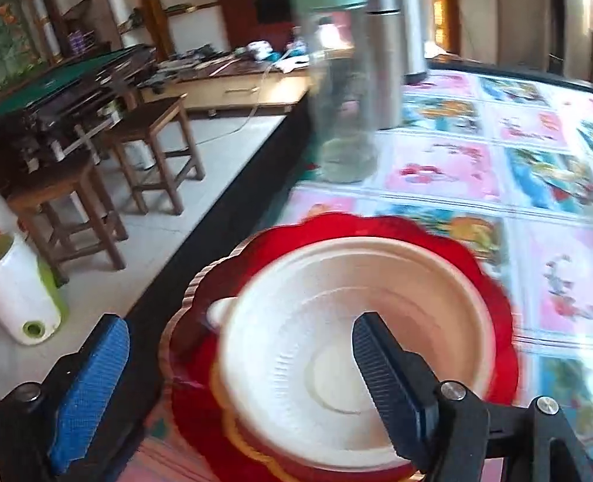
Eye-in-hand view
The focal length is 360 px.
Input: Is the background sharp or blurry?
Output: Somewhat blurry
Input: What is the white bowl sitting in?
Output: The white bowl is sitting in a red dish with a scalloped edge.
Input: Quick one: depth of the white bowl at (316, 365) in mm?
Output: Its depth is about 221 millimeters.
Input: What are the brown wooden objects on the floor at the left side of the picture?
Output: They are wooden stools.
